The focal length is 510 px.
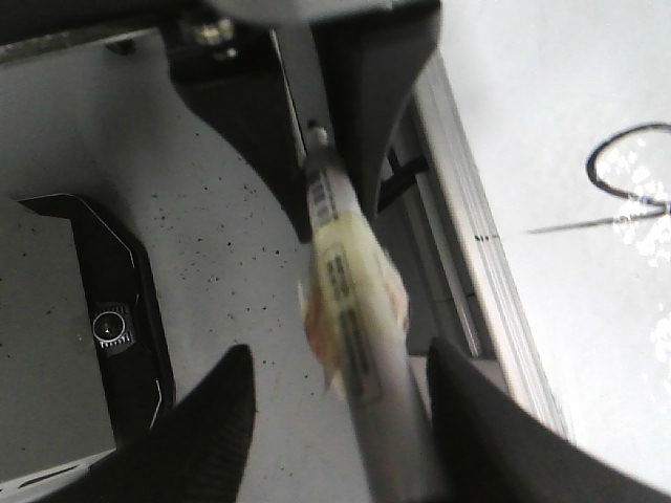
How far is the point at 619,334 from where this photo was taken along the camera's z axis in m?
0.24

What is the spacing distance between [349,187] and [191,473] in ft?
0.28

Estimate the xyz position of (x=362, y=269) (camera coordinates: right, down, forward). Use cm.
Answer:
(0.5, 0.7, 12.3)

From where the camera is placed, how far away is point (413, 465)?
0.09 metres

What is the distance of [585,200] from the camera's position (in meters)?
0.24

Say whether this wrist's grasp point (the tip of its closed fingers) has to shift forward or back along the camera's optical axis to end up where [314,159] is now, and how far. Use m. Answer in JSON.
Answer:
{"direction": "forward", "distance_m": 0.031}

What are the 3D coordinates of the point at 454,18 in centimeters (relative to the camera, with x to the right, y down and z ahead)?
(6.2, -12.0, 27.9)

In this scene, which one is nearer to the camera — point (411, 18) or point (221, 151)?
point (411, 18)

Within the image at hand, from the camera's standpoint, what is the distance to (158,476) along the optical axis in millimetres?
68

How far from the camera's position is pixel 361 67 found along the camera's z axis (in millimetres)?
117

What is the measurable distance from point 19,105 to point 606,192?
3.737 feet

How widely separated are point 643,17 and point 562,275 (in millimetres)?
120

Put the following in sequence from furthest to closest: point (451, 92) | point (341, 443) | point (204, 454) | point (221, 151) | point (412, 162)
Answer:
point (221, 151) → point (341, 443) → point (412, 162) → point (451, 92) → point (204, 454)

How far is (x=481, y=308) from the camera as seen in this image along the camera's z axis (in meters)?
0.27

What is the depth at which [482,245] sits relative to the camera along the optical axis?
272 mm

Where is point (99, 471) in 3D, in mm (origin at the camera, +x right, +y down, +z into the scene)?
(-32, 31, 69)

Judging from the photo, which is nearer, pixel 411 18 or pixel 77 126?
pixel 411 18

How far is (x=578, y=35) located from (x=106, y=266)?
828 mm

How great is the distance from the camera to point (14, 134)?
1027 millimetres

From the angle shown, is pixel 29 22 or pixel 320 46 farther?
pixel 320 46

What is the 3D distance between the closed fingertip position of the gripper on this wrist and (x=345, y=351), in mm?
19

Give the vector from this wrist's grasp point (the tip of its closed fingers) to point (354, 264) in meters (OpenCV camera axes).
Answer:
(0.003, -0.026, 0.007)

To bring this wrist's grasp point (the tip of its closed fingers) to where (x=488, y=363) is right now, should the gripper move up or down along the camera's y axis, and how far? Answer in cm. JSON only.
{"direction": "down", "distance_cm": 5.3}

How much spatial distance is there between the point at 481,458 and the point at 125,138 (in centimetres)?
112.7

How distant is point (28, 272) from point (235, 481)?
68.4cm

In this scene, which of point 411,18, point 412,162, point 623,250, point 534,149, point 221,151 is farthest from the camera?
point 221,151

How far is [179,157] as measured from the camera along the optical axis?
1096 millimetres
